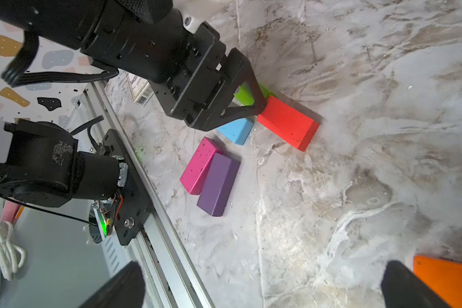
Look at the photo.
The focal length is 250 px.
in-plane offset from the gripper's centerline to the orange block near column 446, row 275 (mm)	right 111; down 56
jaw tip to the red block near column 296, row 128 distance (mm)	156
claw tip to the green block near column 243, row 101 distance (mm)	192
